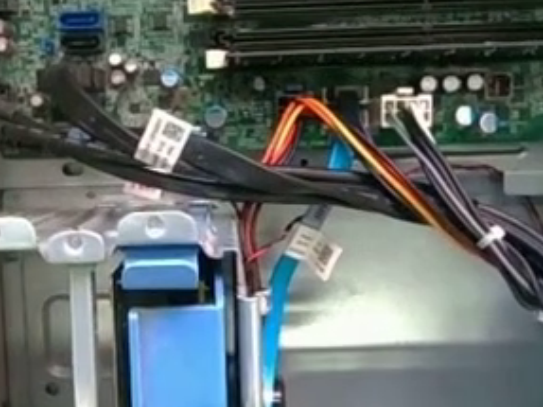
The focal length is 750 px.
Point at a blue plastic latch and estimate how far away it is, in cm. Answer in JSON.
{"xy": [176, 341], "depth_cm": 16.7}
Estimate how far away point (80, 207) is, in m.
0.316
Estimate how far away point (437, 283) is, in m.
0.323
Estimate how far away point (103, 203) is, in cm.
31.4
